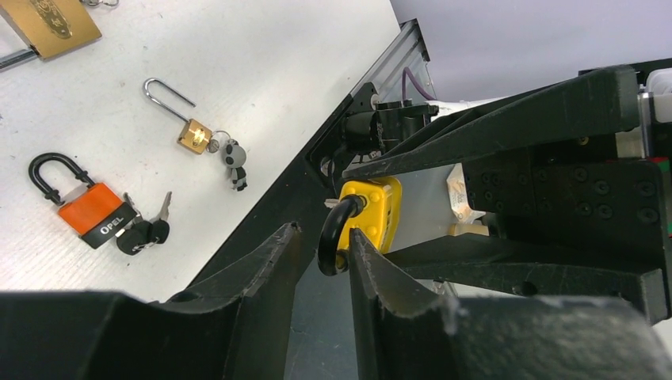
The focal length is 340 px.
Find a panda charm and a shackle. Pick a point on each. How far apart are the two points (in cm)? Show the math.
Panda charm: at (234, 154), depth ≈ 38.8 cm
Shackle: at (45, 157), depth ≈ 27.7 cm
Difference across the image ≈ 12.3 cm
Depth difference = 38.8 - 27.7 = 11.1 cm
Distance = √(difference across the image² + depth difference²) = √(12.3² + 11.1²) = 16.6 cm
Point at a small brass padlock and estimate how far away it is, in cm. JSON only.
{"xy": [194, 138], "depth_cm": 36.3}
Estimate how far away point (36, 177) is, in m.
0.274
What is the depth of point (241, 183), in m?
0.404
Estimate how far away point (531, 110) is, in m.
0.133
